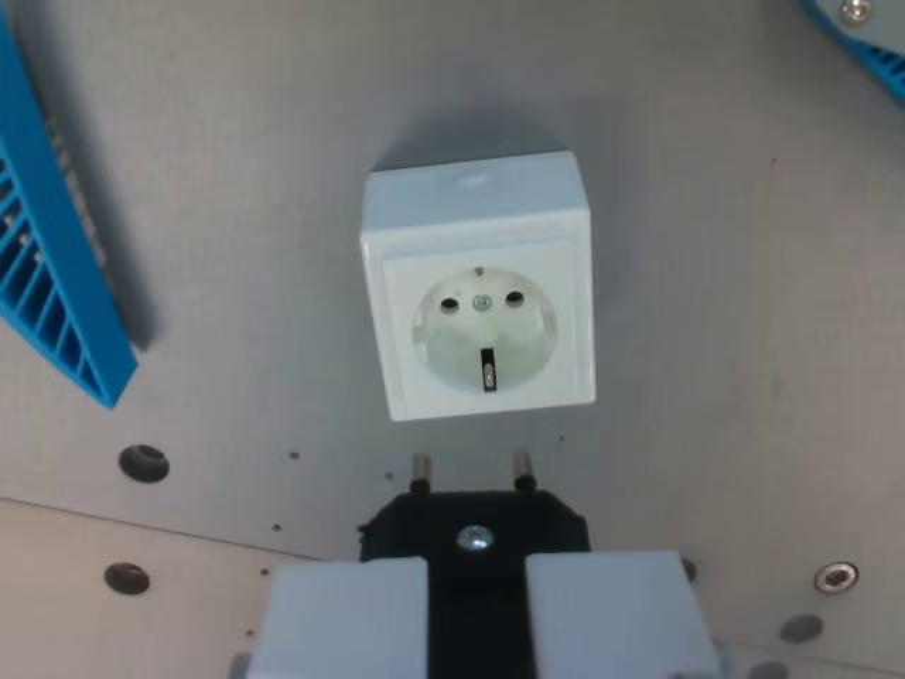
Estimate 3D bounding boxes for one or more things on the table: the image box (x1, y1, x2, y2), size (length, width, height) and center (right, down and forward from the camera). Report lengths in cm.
white power socket: [361, 153, 595, 420]; [5.9, 5.9, 5.1]; [0.8, -1.8, 25.2] cm

